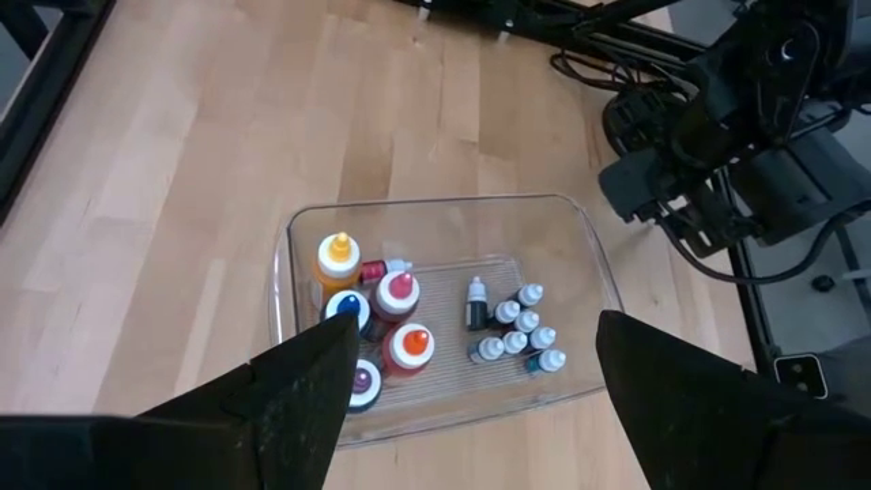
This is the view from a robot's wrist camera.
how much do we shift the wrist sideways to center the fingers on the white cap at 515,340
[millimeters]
Right by 53mm
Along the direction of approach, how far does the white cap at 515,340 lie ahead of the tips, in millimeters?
Approx. 229mm
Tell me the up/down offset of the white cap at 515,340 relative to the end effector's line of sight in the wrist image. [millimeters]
Down by 145mm
